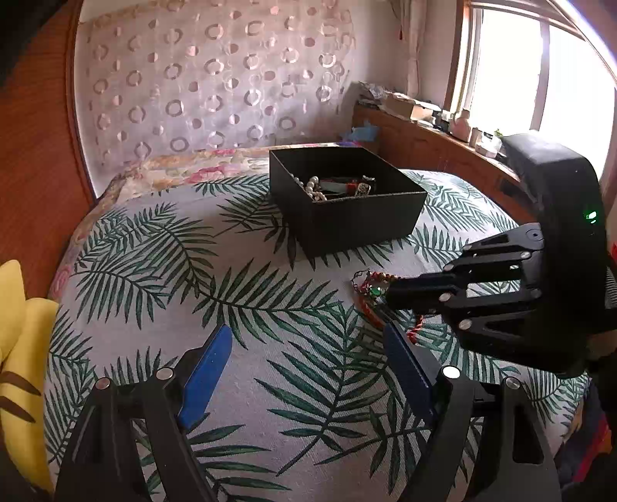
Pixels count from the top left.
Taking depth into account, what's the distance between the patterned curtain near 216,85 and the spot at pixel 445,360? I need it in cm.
205
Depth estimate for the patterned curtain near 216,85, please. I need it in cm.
136
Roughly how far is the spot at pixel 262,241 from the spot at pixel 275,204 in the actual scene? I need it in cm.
7
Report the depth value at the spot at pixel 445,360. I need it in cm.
14
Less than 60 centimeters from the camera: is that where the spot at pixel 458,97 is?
no
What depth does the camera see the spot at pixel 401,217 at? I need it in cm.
22
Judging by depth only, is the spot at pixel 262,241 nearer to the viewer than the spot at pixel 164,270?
no
